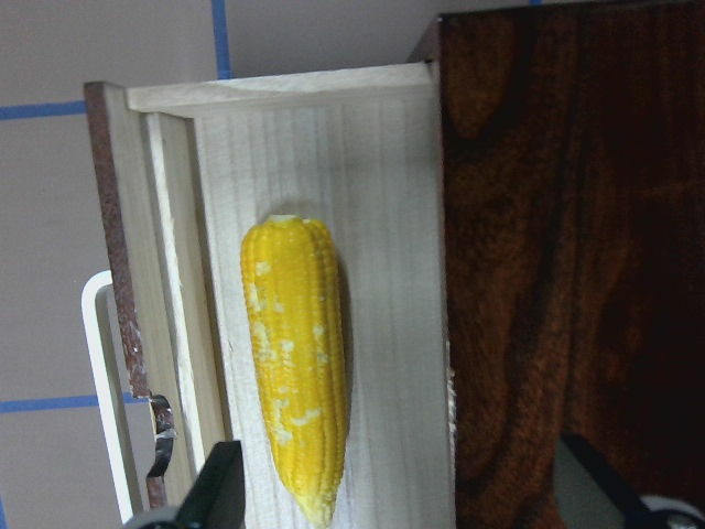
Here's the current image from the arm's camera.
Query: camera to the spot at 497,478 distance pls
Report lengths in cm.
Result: Around 22.8 centimeters.
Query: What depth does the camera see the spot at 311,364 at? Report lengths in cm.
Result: Around 26.0 centimeters.
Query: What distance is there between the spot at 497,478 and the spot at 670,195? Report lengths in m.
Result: Around 0.141 meters.
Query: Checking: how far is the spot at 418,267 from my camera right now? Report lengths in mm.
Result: Around 297 millimeters.
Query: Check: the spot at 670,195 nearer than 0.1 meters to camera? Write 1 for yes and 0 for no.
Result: 0
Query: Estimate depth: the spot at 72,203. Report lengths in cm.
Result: Around 41.1 centimeters.
